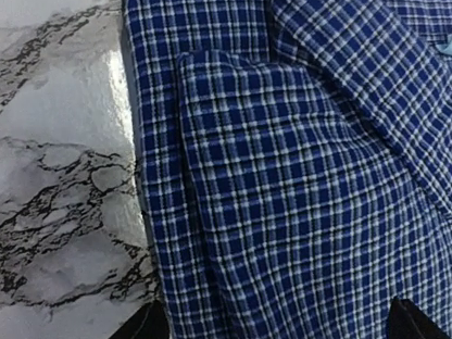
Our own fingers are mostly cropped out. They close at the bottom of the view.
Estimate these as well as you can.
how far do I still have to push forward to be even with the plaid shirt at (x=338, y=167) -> Roughly 35mm
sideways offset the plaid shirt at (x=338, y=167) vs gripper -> Right 19mm
